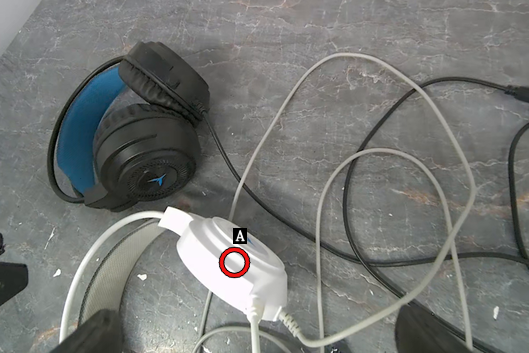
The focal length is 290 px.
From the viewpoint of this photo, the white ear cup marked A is 21 centimeters away.
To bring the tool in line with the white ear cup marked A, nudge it left.
